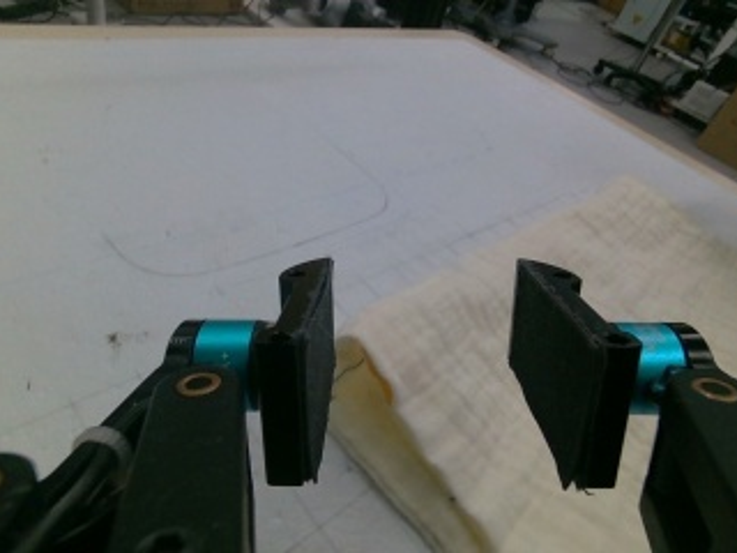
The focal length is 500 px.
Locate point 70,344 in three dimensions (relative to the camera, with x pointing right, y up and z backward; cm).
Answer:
(-9.7, -2.2, -16.4)

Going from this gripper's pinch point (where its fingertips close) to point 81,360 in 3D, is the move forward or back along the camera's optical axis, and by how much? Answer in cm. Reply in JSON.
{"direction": "forward", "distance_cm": 4.7}

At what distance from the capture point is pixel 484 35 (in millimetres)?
3092

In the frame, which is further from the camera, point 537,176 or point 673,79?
point 673,79

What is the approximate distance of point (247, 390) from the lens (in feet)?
0.254

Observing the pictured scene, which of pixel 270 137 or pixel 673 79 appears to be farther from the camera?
pixel 673 79

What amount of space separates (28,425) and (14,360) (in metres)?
0.024

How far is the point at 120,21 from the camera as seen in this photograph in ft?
6.386

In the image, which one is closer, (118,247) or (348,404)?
(348,404)

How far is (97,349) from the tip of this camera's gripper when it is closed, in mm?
114

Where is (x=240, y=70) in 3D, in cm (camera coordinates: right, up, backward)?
(-9.0, 14.6, -35.4)

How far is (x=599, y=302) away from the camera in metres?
0.256

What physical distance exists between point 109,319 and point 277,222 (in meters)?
0.088

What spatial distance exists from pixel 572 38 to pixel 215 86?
413.2 centimetres

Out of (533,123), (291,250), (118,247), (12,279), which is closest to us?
(12,279)

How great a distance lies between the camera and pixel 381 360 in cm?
16.4

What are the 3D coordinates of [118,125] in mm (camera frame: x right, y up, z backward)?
(-131, 79, -264)

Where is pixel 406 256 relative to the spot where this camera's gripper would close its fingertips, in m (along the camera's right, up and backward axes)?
(0.007, 0.017, -0.130)

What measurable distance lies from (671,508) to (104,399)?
149 mm

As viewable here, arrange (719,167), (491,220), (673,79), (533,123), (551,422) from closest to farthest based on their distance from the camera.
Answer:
(551,422) < (491,220) < (533,123) < (719,167) < (673,79)

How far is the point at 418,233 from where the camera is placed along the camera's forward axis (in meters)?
0.260

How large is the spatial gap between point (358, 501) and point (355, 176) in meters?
0.186

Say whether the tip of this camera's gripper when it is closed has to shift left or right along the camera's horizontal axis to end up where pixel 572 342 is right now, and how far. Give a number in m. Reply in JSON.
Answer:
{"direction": "right", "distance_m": 0.021}

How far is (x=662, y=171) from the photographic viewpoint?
16.78 inches

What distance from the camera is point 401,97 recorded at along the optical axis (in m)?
0.393

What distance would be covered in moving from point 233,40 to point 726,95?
10.955ft

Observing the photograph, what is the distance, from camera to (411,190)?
29.2 centimetres
